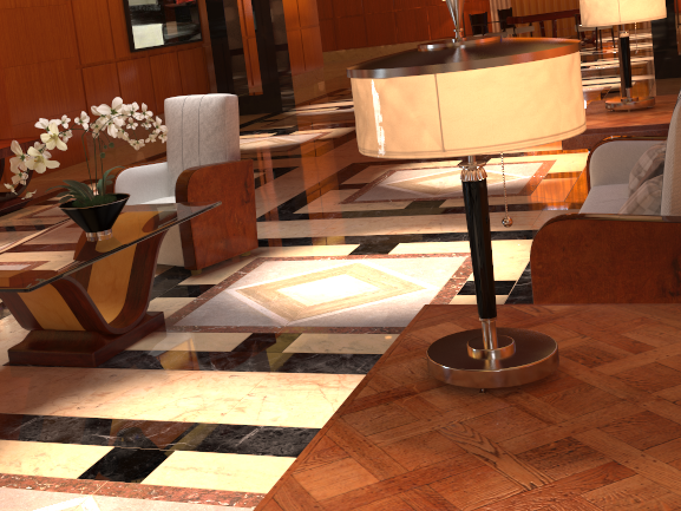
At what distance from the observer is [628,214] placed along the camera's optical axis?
363 cm

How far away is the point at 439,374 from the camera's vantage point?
2.17 metres

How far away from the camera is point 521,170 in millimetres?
7955

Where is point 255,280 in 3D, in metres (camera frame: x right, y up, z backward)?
(-0.46, -0.13, -5.63)

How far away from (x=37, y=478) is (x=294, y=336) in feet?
4.80

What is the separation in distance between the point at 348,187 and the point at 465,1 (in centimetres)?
1793

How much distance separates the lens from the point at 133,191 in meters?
6.20

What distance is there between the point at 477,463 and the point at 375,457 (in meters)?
0.18

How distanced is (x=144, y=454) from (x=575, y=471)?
6.76 feet

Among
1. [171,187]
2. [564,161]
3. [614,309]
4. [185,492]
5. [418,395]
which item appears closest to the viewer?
[418,395]

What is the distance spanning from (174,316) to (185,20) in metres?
9.92

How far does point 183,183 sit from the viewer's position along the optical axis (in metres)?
5.74

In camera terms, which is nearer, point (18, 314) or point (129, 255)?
point (18, 314)

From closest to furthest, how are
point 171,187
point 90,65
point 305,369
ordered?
1. point 305,369
2. point 171,187
3. point 90,65

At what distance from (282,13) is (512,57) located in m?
13.3

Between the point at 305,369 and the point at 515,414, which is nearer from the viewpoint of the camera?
the point at 515,414

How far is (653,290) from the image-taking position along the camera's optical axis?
358 centimetres

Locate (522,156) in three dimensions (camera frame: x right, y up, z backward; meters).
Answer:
(1.46, 0.81, -8.58)

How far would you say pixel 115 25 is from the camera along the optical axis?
12.6 meters

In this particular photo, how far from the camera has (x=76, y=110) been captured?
11.5 metres

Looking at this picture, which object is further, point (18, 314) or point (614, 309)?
point (18, 314)

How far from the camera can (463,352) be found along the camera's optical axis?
2.22 m

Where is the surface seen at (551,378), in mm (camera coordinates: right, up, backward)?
(421, -243, -2178)
